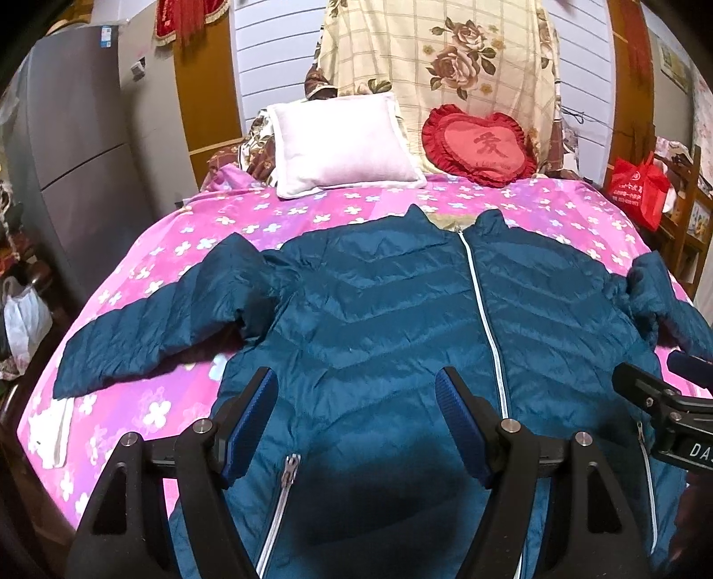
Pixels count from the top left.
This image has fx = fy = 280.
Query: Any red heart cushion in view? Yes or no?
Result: Yes.
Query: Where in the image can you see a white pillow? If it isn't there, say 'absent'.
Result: (339, 142)
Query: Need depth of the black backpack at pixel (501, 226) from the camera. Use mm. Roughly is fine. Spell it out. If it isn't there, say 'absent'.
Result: absent
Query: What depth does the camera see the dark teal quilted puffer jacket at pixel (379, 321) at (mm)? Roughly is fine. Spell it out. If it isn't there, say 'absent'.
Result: Two hundred ninety-four millimetres.
